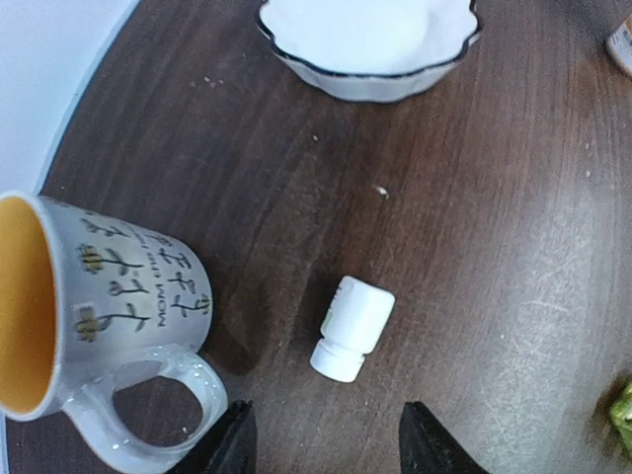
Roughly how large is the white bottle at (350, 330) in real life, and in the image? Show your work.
True span: about 5.0 cm
Edges: (331, 377), (370, 285)
Apparent span = sqrt((370 - 331)^2 + (377 - 285)^2) = 100 px
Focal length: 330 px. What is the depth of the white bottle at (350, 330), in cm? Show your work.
Depth = focal length * true span / apparent span = 330 * 5.0 / 100 = 16.5 cm
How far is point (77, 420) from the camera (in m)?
0.081
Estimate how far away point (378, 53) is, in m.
0.196
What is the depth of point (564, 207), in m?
0.180
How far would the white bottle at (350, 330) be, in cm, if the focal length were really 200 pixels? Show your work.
Depth = focal length * true span / apparent span = 200 * 5.0 / 100 = 10.0 cm
